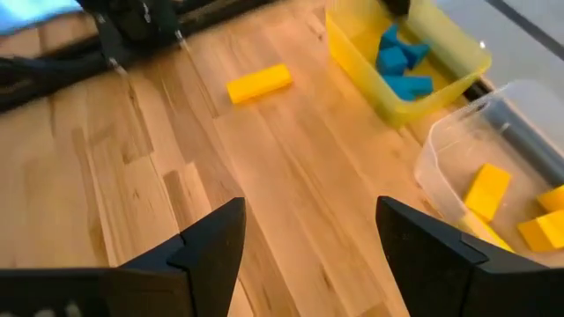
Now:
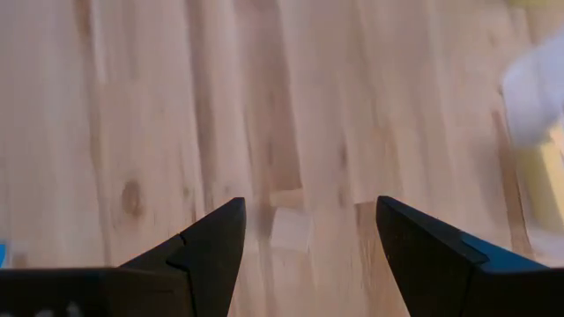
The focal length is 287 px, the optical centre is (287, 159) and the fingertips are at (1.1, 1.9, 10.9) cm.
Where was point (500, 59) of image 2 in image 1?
[406, 163]
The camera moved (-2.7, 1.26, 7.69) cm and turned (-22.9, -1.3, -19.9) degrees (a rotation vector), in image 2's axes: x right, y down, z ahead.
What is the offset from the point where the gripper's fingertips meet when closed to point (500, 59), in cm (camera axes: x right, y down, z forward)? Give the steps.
Same point in image 1: (406, 163)
Lens distortion: small
With the camera's turn undone = (406, 163) rotated by (22.9, 1.3, 19.9) degrees = (431, 90)
Shift in x = 431 - 500 = -69 px
Pixels from centre = 431 - 287 = 144 px
Depth = (focal length · move right - pixels from centre · move ahead) / shift = (287 · (-2.7) - 144 · 7.69) / (-69) = (-774.9 - 1107.36) / (-69) = -1882.26 / (-69) = 27.3 cm
Right of the camera ≈ 20.6 cm
Down from the camera ≈ -9.6 cm
From the fingertips = (right, down, depth) - fingertips = (20.6, -9.6, 27.3) - (1.1, 1.9, 10.9) = (19.5, -11.5, 16.4) cm
Between the fingers? no
